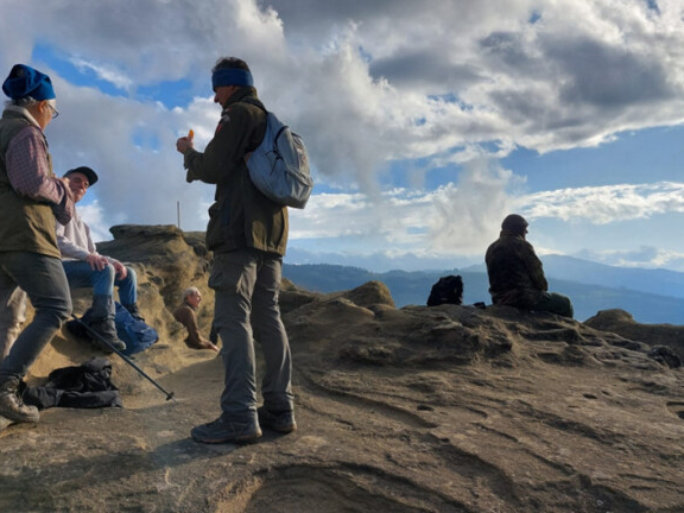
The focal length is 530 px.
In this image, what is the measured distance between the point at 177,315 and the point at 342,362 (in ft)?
17.7

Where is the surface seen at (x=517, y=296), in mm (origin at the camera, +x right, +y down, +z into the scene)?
(3703, 841, 11060)

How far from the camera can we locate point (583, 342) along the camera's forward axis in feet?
31.9

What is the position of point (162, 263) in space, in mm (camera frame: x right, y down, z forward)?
(-4466, 163, 13270)

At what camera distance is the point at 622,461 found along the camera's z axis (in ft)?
13.5

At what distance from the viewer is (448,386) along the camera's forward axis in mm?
6138

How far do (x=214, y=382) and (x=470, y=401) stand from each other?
338cm

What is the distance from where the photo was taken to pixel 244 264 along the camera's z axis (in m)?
4.10

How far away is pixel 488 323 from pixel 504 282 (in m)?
2.77

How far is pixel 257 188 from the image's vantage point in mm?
4138

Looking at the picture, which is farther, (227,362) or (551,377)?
(551,377)

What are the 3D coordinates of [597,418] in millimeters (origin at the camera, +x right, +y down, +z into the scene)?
(2485, 1574, 5058)

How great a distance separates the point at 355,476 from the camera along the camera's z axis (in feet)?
12.0

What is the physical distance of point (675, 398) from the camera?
6.36m

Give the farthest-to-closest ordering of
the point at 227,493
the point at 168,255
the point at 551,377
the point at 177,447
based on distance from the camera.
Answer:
the point at 168,255
the point at 551,377
the point at 177,447
the point at 227,493

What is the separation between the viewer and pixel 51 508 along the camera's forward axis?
3143 mm

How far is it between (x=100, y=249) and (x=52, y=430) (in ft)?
33.6

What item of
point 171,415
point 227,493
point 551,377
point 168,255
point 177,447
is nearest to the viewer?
point 227,493

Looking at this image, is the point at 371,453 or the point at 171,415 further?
the point at 171,415

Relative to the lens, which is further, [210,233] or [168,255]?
[168,255]

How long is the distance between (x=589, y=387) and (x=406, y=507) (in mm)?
4200

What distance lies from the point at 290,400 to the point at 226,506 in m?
1.22

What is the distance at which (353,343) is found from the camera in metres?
7.58
